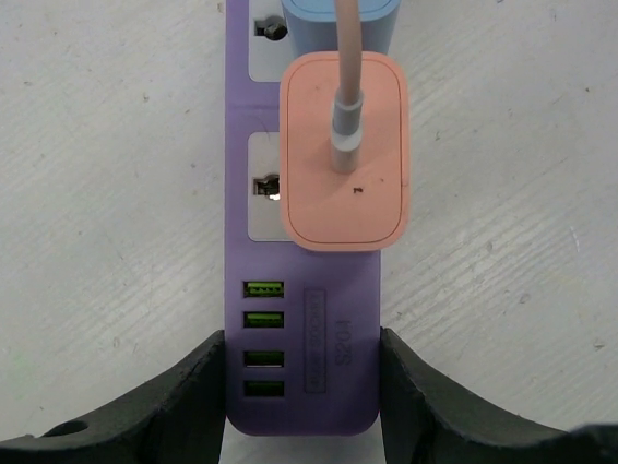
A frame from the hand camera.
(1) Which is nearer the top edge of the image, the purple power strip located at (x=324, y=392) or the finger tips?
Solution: The finger tips
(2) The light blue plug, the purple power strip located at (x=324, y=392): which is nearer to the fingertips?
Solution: The purple power strip
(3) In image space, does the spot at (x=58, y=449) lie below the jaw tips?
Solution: Yes
